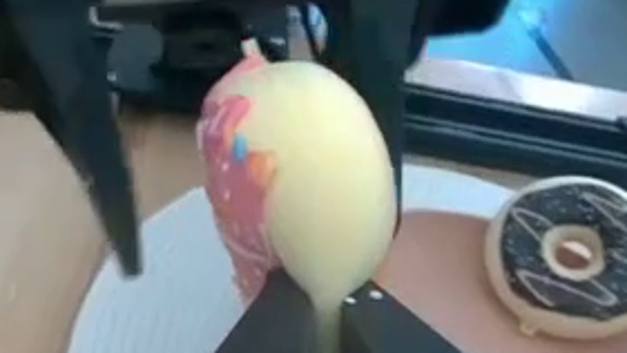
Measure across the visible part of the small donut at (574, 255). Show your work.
Actual size ≈ 7.9 cm
Opposite edges: (576, 177), (576, 338)
Apparent size = 338 − 177 = 161 px
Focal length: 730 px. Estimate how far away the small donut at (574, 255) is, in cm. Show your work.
Depth = focal length × actual size ÷ apparent size = 730 × 7.9 ÷ 161 = 35.8 cm
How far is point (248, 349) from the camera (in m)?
0.079
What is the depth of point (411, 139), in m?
0.487
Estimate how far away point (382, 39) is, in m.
0.163
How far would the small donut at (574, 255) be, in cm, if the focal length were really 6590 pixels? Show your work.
Depth = focal length × actual size ÷ apparent size = 6590 × 7.9 ÷ 161 = 323.4 cm
